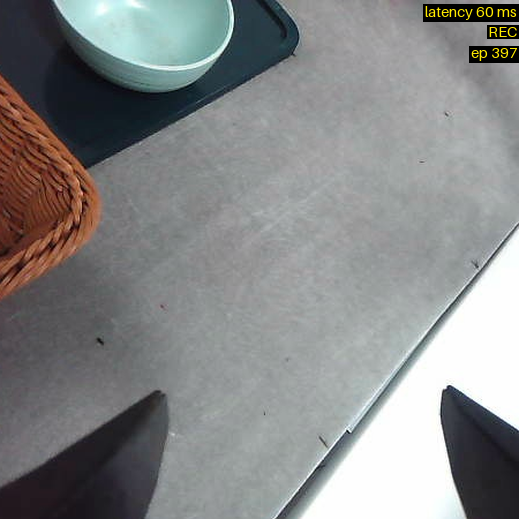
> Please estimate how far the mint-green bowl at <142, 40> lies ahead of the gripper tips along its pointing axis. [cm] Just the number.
33.7
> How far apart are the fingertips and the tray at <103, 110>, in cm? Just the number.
32.1
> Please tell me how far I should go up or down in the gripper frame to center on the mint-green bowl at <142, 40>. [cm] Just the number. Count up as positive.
10.1
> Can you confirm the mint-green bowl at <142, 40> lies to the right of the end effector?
no
